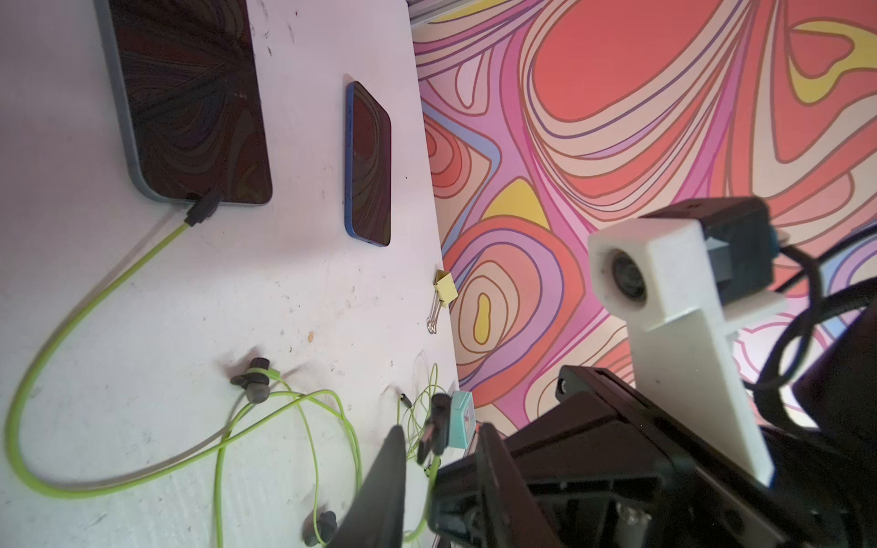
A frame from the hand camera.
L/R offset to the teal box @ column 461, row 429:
Right 0.033 meters.
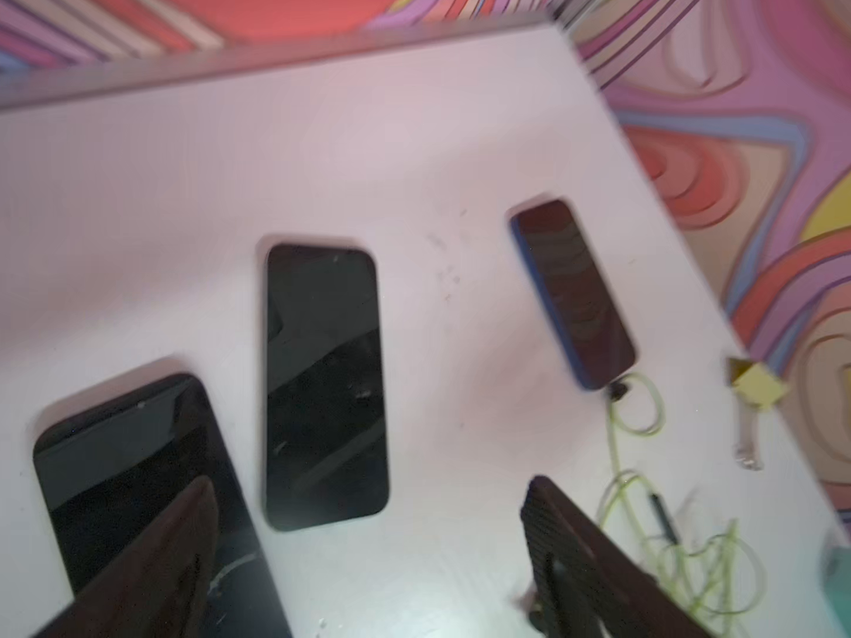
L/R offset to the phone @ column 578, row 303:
Right 0.176 meters.
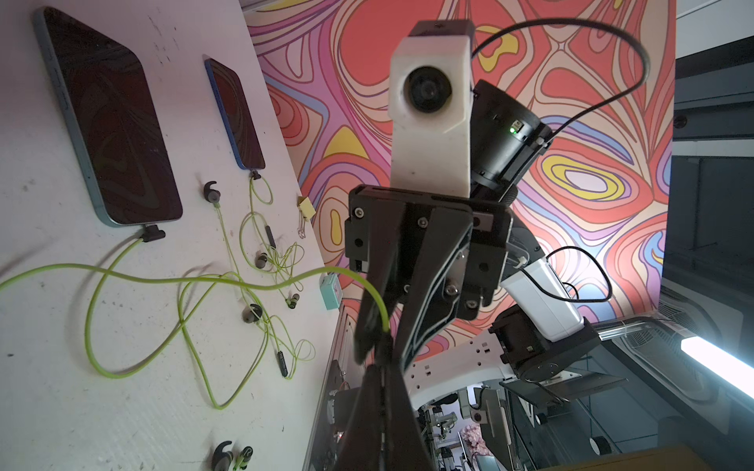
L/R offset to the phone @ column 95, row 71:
Left 0.219 meters.
